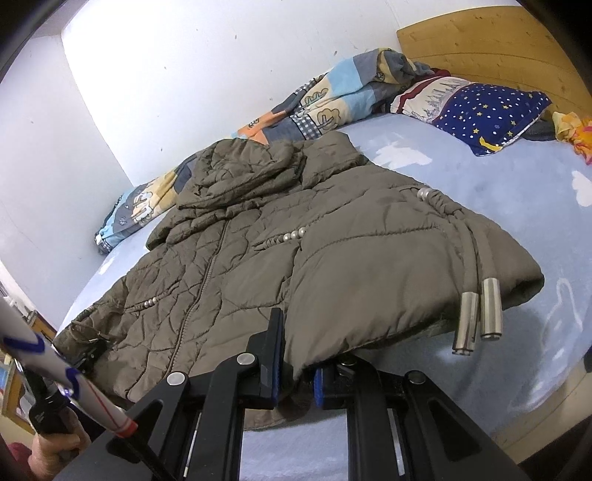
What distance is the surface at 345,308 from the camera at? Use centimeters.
7.7 centimeters
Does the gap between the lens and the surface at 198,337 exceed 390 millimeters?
no
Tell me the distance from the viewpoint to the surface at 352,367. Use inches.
2.8 inches
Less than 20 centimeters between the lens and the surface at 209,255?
no
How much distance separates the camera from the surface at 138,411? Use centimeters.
4.3 centimeters
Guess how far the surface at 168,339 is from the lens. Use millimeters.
209 millimeters
